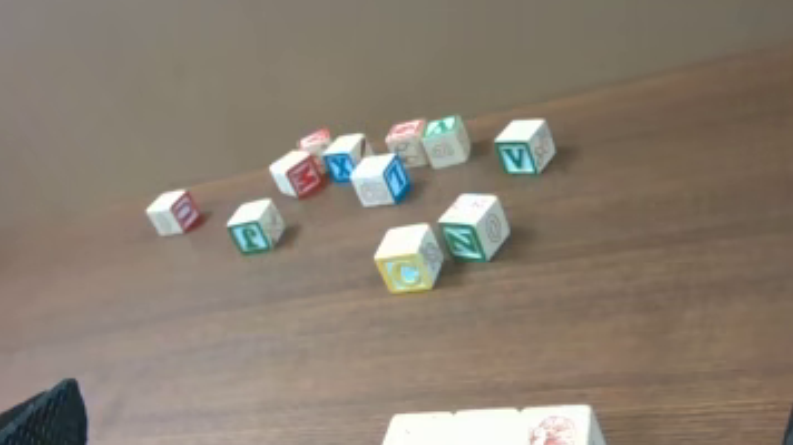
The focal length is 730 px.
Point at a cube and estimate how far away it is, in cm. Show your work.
Location: (473, 223)
Endpoints: (442, 228), (508, 228)
Size in the image = 508 - 442 = 66 px
Actual size ≈ 4.2 cm
Depth = focal length × actual size / size in the image = 730 × 4.2 / 66 = 46.5 cm
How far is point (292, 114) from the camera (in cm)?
70.6
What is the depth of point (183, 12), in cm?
67.4
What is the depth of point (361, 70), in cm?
66.5
